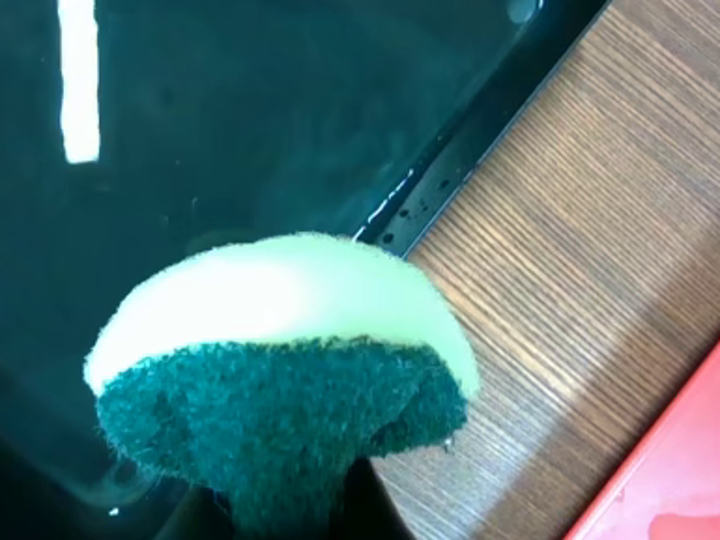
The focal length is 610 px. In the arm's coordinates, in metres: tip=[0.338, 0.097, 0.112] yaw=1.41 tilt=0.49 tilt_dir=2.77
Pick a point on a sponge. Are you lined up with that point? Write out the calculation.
Sponge: at (281, 357)
Where the gripper would land: (247, 330)
Gap right in the image ≈ -0.004 m
Gap up in the image ≈ 0.021 m (measured parallel to the ground, though from here the point appears below the landing spot)
Image right, in the arm's axes = (cos(yaw), sin(yaw)) = (cos(1.41), sin(1.41)) = (0.160, 0.987)
Image up, in the arm's axes = (-sin(yaw), cos(yaw)) = (-0.987, 0.160)
Move = gap right · image right + gap up · image up = -0.004 · (0.160, 0.987) + 0.021 · (-0.987, 0.160) = (-0.021, -0.001) m
Target = tip + move = (0.338, 0.097) + (-0.021, -0.001) = (0.317, 0.096) m
Length of the move = √((-0.021)² + (-0.001)²) = 0.021 m
Lined up (within 0.02 m)? 0.021 ≥ 0.02, so no
